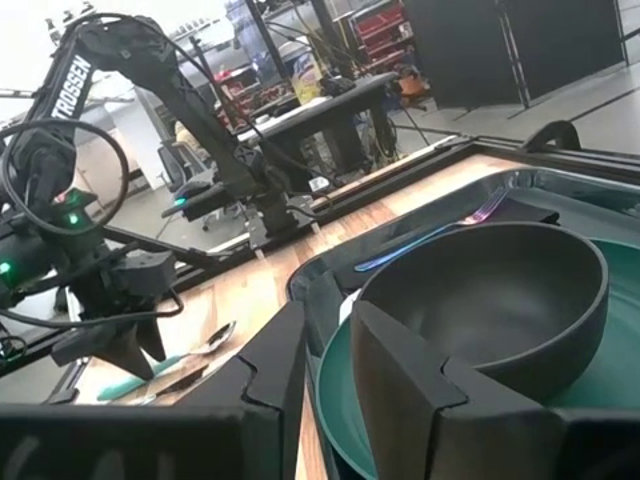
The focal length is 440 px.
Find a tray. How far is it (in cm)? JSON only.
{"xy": [618, 212], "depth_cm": 42.8}
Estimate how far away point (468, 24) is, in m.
3.695
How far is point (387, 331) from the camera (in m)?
0.087
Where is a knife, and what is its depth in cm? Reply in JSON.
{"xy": [172, 387], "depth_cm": 48.6}
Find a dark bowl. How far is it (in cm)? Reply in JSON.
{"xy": [495, 291], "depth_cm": 32.4}
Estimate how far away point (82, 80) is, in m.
0.488
